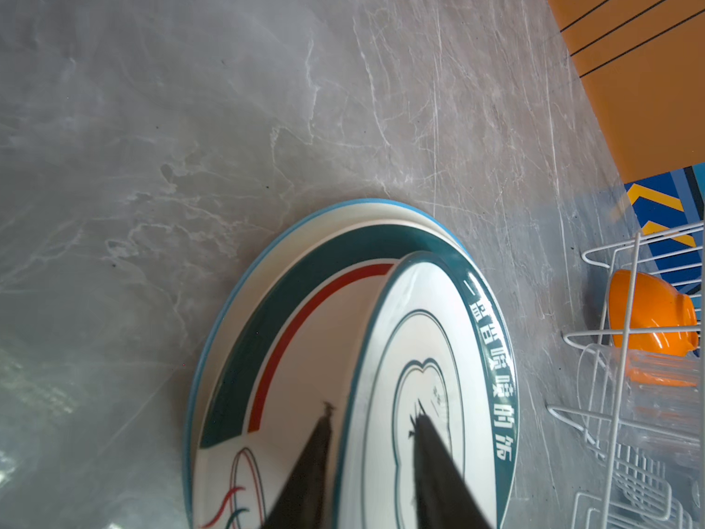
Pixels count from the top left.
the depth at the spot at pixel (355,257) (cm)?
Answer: 14.9 cm
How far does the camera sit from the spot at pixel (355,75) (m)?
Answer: 0.209 m
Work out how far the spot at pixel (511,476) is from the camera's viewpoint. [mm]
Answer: 204 mm
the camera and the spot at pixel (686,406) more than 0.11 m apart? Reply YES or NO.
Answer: YES
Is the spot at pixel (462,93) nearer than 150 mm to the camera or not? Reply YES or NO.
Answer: NO
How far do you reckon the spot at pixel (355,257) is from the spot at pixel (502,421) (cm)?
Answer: 15.4 cm
